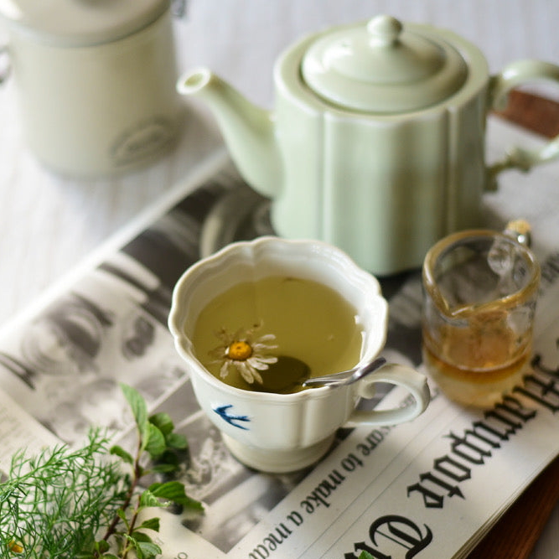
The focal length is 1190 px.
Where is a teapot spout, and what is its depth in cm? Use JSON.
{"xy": [239, 128], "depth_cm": 60.6}
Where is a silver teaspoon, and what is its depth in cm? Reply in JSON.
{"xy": [345, 375], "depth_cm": 50.4}
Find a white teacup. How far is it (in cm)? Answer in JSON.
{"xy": [304, 410], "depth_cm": 50.3}
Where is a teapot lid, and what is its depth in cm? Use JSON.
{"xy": [383, 68], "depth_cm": 56.1}
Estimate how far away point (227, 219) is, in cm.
67.3
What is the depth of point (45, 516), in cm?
52.8
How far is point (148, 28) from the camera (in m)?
0.636
